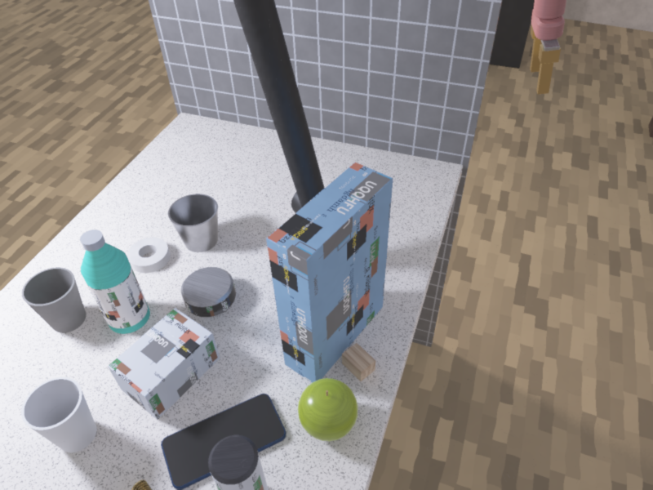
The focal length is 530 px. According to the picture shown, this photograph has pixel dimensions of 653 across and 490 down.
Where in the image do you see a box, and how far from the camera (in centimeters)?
(165, 363), 72.6 centimeters

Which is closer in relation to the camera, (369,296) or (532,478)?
(369,296)

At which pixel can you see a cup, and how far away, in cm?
[193,216], 98.1 cm

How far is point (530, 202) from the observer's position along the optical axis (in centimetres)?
205.2

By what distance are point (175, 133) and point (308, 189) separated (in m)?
0.584

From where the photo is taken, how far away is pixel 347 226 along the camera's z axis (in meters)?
0.627

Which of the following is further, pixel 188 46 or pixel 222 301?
pixel 188 46

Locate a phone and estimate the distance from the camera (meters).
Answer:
(205,433), 0.714 meters

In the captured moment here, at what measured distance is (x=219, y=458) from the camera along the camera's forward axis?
562 mm

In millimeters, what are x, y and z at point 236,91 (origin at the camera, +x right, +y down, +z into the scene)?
(-203, -344, 1199)

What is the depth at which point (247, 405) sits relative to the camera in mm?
741

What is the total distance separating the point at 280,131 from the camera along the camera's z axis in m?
0.700

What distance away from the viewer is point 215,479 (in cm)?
55.2

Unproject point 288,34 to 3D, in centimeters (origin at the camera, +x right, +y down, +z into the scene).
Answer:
(-7.5, -41.7, 105.7)

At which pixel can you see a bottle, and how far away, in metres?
(113,284), 0.763 metres

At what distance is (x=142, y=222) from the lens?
40.30 inches

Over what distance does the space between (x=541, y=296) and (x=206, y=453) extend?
1346mm

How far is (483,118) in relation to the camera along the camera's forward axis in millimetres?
2466

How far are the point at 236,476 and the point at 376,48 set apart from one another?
79.1cm

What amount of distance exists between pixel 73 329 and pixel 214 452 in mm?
407

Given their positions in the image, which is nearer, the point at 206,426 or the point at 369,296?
the point at 206,426
